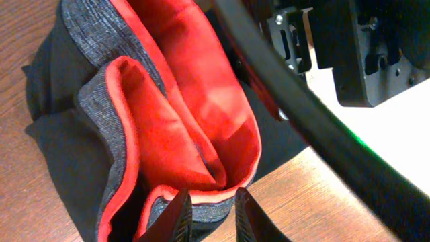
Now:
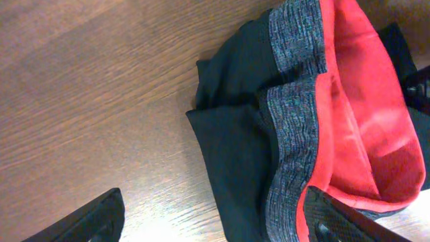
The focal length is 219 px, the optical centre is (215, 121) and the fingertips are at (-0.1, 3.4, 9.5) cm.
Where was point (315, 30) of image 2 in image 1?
[104, 10]
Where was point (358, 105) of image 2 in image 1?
[195, 87]
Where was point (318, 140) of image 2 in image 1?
[125, 138]
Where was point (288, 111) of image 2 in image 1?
[96, 110]
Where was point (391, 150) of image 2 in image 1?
[234, 129]
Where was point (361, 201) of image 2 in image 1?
[195, 195]
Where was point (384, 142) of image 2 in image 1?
[227, 122]
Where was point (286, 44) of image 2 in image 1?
[84, 31]
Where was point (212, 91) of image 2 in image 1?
[41, 100]
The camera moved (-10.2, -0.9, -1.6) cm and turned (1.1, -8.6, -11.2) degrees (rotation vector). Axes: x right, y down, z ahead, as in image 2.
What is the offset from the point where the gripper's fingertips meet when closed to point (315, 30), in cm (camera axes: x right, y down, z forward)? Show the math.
In image 1: (104, 10)
Lens distortion: small
Without the rotation = (104, 10) rotated by (-1.1, 8.6, 11.2) degrees = (165, 6)
Disparity in x = 165 − 315 = -150 px
Pixels from centre = 165 − 215 = -50 px
Depth = (focal length × move right − pixels from centre × move ahead) / disparity = (219 × (-10.2) − (-50) × (-1.6)) / (-150) = (-2233.8 − 80) / (-150) = -2313.8 / (-150) = 15.4 cm
Right of the camera = (x − centre x) × depth / focal length = (315 − 215) × 15.4 / 219 = 7.0 cm
Down from the camera = (y − centre y) × depth / focal length = (30 − 121) × 15.4 / 219 = -6.4 cm
From the fingertips = (right, down, depth) − fingertips = (7.0, -6.4, 15.4) − (-0.1, 3.4, 9.5) = (7.1, -9.8, 5.9) cm
If I closed now, would that point be between the fingertips? no
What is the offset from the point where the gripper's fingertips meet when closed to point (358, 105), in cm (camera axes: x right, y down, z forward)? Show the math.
In image 1: (195, 87)
Lens distortion: small
Without the rotation = (195, 87) rotated by (-1.1, 8.6, 11.2) degrees = (234, 91)
Disparity in x = 234 − 358 = -124 px
Pixels from centre = 234 − 215 = 19 px
Depth = (focal length × move right − pixels from centre × move ahead) / disparity = (219 × (-10.2) − 19 × (-1.6)) / (-124) = (-2233.8 − (-30.4)) / (-124) = -2203.4 / (-124) = 17.8 cm
Right of the camera = (x − centre x) × depth / focal length = (358 − 215) × 17.8 / 219 = 11.6 cm
Down from the camera = (y − centre y) × depth / focal length = (105 − 121) × 17.8 / 219 = -1.3 cm
From the fingertips = (right, down, depth) − fingertips = (11.6, -1.3, 17.8) − (-0.1, 3.4, 9.5) = (11.7, -4.7, 8.3) cm
If I closed now, would that point be between the fingertips? no
